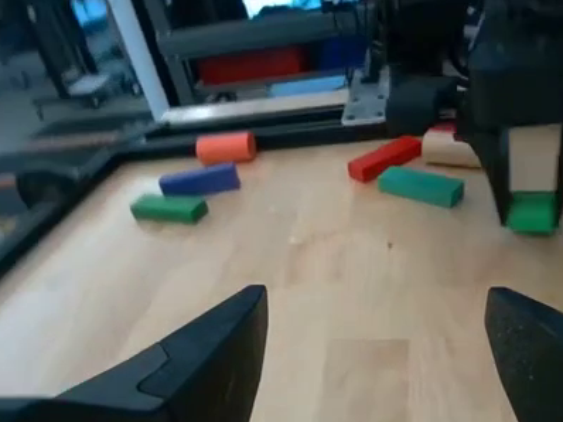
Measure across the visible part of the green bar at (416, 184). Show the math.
Actual span ≈ 7.3 cm
Endpoints: (380, 176), (462, 196)
Span in pixels = sqrt((462 - 380)^2 + (196 - 176)^2) = 84 px
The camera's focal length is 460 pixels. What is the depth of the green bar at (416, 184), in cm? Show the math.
Depth = focal length * actual span / span in pixels = 460 * 7.3 / 84 = 40.0 cm
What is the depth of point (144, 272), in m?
0.370
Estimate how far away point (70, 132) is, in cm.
332.2
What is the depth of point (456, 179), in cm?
38.5
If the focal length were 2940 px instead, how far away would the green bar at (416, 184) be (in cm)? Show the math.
Depth = focal length * actual span / span in pixels = 2940 * 7.3 / 84 = 255.5 cm
